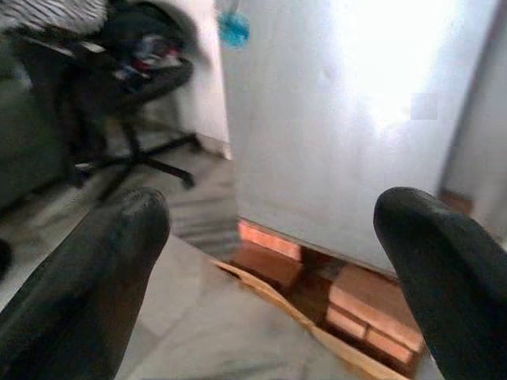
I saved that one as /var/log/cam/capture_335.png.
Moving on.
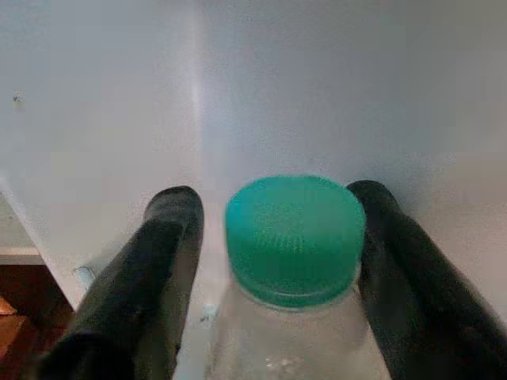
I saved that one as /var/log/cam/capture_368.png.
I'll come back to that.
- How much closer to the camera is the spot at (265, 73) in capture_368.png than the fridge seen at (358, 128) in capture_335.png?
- 52.6 cm
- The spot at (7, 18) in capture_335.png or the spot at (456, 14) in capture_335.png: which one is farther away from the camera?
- the spot at (7, 18) in capture_335.png
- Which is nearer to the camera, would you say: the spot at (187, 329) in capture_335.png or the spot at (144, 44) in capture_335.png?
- the spot at (187, 329) in capture_335.png
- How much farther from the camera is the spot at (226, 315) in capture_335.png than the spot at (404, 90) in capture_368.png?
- 82.5 cm
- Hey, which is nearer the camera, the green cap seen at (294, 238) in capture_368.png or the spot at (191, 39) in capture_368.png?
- the green cap seen at (294, 238) in capture_368.png
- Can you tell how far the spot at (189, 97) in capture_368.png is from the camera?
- 9.9 cm
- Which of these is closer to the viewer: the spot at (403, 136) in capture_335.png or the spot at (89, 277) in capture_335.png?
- the spot at (89, 277) in capture_335.png
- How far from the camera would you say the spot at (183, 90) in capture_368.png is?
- 9.8 cm
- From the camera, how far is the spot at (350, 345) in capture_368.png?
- 8.5 cm
